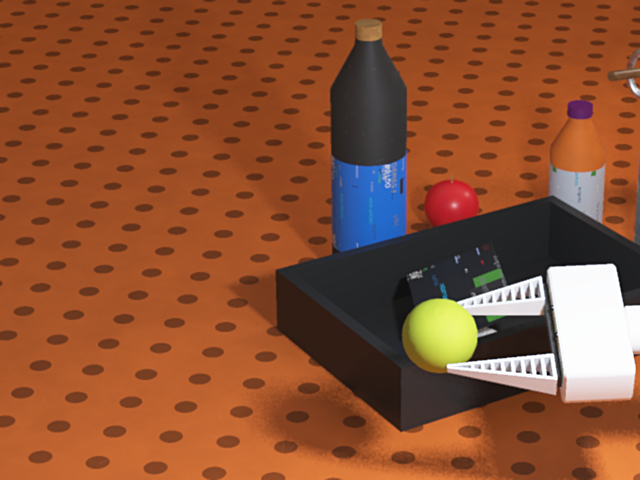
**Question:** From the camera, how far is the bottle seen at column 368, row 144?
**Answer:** approx. 2.14 m

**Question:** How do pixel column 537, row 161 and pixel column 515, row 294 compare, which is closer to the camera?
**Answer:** pixel column 515, row 294

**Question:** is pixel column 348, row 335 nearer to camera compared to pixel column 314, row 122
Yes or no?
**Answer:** yes

